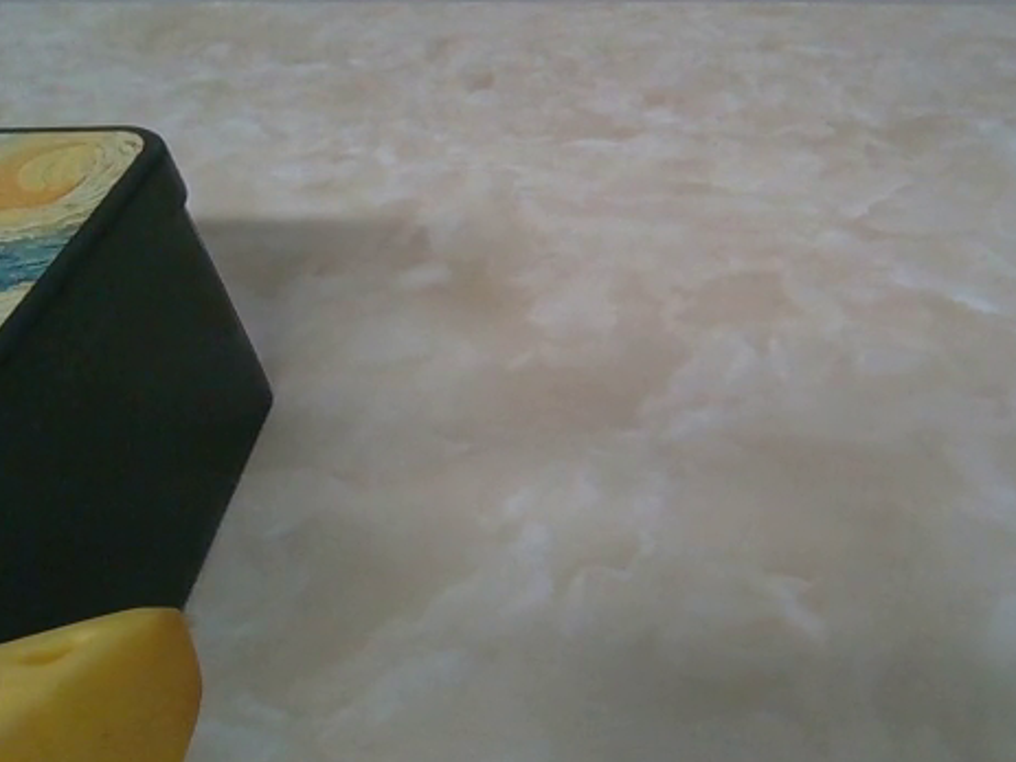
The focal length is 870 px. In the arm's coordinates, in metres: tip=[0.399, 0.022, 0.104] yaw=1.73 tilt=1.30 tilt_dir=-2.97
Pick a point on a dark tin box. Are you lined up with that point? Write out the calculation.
Dark tin box: at (95, 396)
Where the gripper would land if lowered straight down: below the image
Gap right in the image ≈ -0.106 m
Gap up in the image ≈ 0.072 m
Image right, in the arm's axes = (cos(yaw), sin(yaw)) = (cos(1.73), sin(1.73)) = (-0.159, 0.987)
Image up, in the arm's axes = (-sin(yaw), cos(yaw)) = (-0.987, -0.159)
Move = gap right × image right + gap up × image up = -0.106 × (-0.159, 0.987) + 0.072 × (-0.987, -0.159) = (-0.054, -0.116) m
Goal = tip + move = (0.399, 0.022) + (-0.054, -0.116) = (0.345, -0.094) m
Length of the move = √((-0.054)² + (-0.116)²) = 0.128 m
Lined up (within 0.02 m)? 0.128 ≥ 0.02, so no
